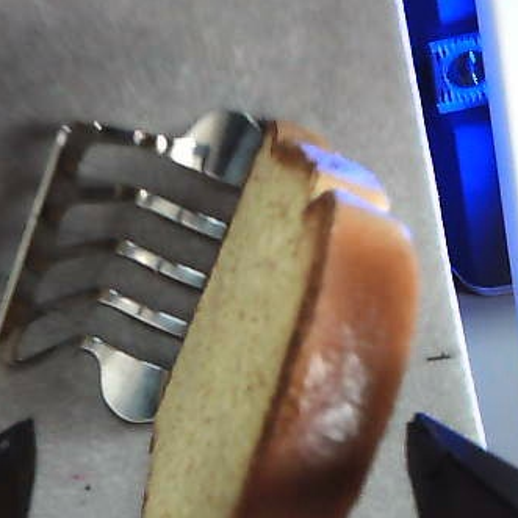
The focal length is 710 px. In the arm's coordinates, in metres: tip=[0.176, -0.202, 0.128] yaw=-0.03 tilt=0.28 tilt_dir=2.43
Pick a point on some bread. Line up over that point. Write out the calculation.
Bread: at (257, 407)
Going straight down, the gripper lands at: (221, 440)
Offset right in the image ≈ 0.011 m
Offset up in the image ≈ 0.014 m
Image right, in the arm's axes = (cos(yaw), sin(yaw)) = (cos(-0.03), sin(-0.03)) = (1.000, -0.030)
Image up, in the arm's axes = (-sin(yaw), cos(yaw)) = (0.030, 1.000)
Move = offset right × image right + offset up × image up = 0.011 × (1.000, -0.030) + 0.014 × (0.030, 1.000) = (0.011, 0.014) m
New position = tip + move = (0.176, -0.202) + (0.011, 0.014) = (0.187, -0.188) m
Distance to move = √(0.011² + 0.014²) = 0.018 m
Lined up before the move (within 0.02 m)? 0.018 < 0.02, so yes
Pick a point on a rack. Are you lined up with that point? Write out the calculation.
Rack: at (144, 312)
Going straight down, the gripper lands at: (221, 440)
Offset right in the image ≈ -0.054 m
Offset up in the image ≈ -0.002 m
Image right, in the arm's axes = (cos(yaw), sin(yaw)) = (cos(-0.03), sin(-0.03)) = (1.000, -0.030)
Image up, in the arm's axes = (-sin(yaw), cos(yaw)) = (0.030, 1.000)
Move = offset right × image right + offset up × image up = -0.054 × (1.000, -0.030) + (-0.002) × (0.030, 1.000) = (-0.054, 0.000) m
New position = tip + move = (0.176, -0.202) + (-0.054, 0.000) = (0.122, -0.202) m
Distance to move = √((-0.054)² + 0.000²) = 0.054 m
Lined up (within 0.02 m)? 0.054 ≥ 0.02, so no
